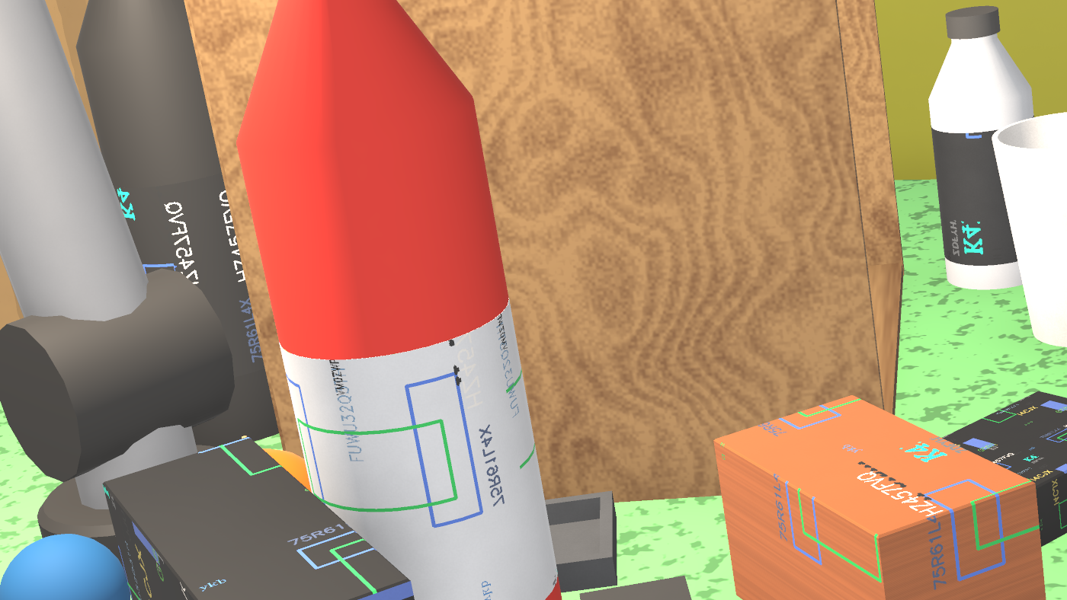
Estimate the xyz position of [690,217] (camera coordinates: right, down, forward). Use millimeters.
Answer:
(71, -37, 836)

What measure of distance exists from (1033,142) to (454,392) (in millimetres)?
471

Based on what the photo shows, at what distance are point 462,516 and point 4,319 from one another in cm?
294.8

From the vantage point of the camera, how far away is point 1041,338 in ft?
3.278

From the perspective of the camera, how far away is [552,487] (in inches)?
35.20

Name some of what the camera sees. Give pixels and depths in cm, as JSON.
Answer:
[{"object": "bottle", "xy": [966, 151], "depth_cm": 107.4}]

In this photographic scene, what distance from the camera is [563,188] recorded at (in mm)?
844

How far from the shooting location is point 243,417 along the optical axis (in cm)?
105.0

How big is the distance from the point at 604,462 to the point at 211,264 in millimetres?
272

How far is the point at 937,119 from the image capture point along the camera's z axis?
1.084 meters

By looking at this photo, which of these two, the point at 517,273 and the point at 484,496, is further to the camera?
the point at 517,273

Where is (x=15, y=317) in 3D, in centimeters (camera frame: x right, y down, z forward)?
(-97.2, 3.2, 348.1)

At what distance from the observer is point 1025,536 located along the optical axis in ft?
2.201

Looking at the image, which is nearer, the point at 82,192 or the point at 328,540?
the point at 328,540

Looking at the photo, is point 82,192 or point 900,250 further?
point 900,250

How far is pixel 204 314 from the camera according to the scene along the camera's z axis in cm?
89.6

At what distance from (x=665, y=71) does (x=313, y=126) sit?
226 mm

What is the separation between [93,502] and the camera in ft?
2.940
